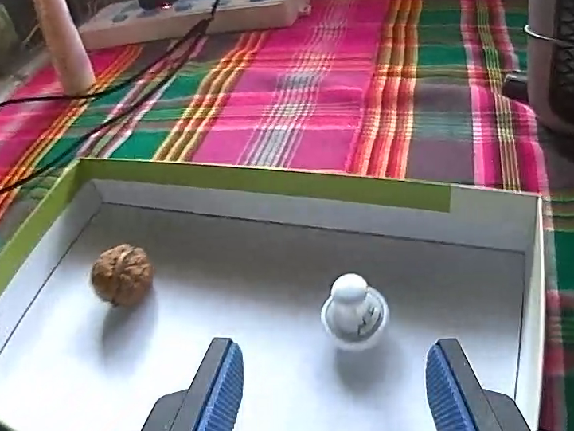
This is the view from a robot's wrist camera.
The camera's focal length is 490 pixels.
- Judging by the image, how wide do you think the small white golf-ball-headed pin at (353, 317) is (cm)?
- It's about 2.4 cm across.
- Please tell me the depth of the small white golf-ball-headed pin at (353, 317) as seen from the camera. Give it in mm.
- The small white golf-ball-headed pin at (353, 317) sits about 176 mm away.
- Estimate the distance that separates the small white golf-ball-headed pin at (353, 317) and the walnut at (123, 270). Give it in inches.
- About 4.2 in, straight-line.
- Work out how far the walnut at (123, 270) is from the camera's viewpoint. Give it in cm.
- Approximately 20.5 cm.
